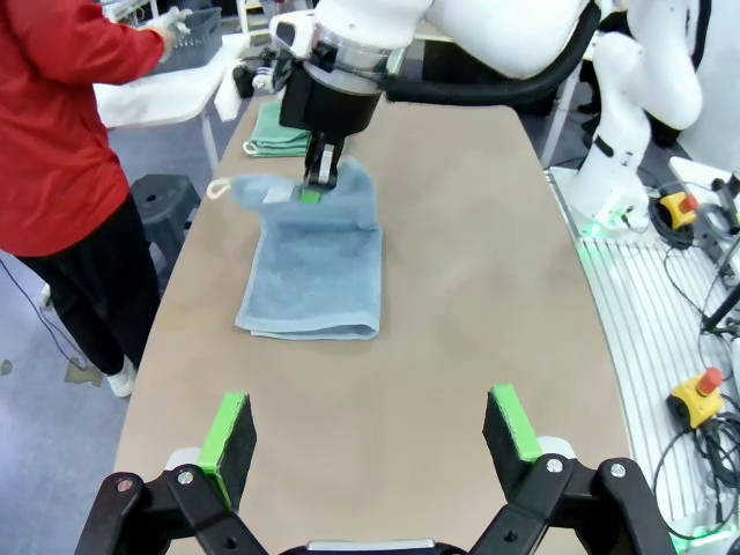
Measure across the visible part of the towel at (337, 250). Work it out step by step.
Actual size ≈ 17.5 cm
Endpoints: (256, 252), (381, 249)
Size in pixels = sqrt((381 - 256)^2 + (252 - 249)^2) = 125 px
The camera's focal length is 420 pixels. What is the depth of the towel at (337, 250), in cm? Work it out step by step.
Distance = focal length * actual size / size in pixels = 420 * 17.5 / 125 = 58.8 cm
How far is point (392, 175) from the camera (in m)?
0.693
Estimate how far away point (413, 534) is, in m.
0.361
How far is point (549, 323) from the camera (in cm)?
51.8
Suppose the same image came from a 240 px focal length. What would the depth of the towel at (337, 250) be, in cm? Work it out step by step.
Distance = focal length * actual size / size in pixels = 240 * 17.5 / 125 = 33.6 cm
